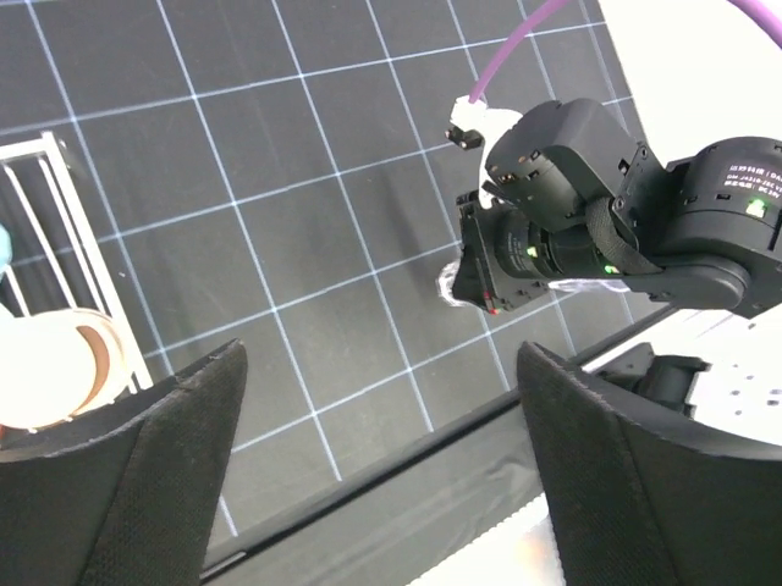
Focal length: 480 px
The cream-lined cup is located 0.237m from the end effector's fingertips.
